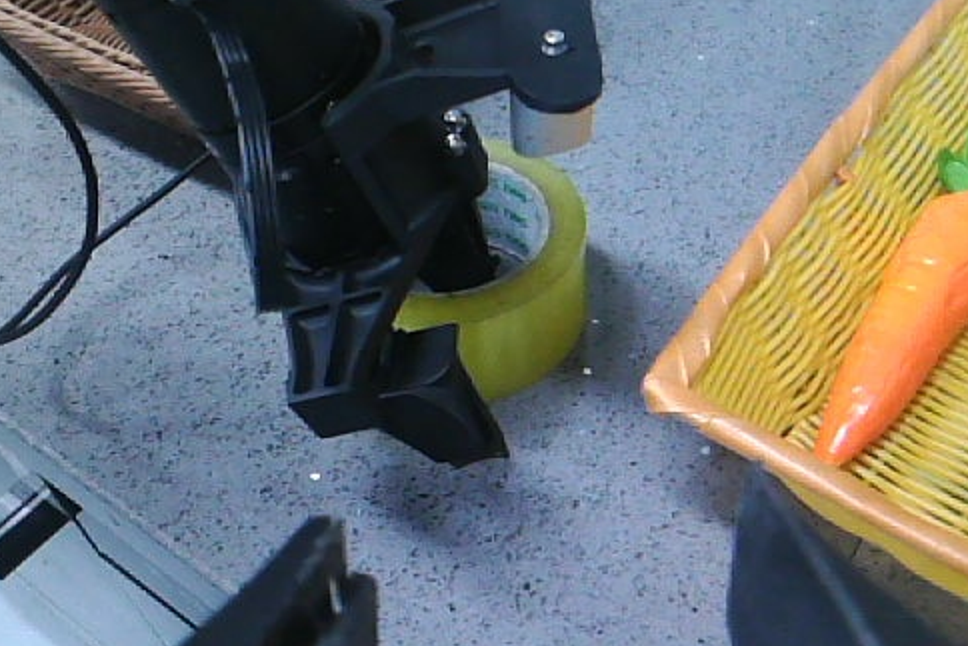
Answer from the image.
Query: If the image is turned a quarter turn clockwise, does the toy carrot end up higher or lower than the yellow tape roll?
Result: Lower.
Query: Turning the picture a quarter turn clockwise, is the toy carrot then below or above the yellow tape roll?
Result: Below.
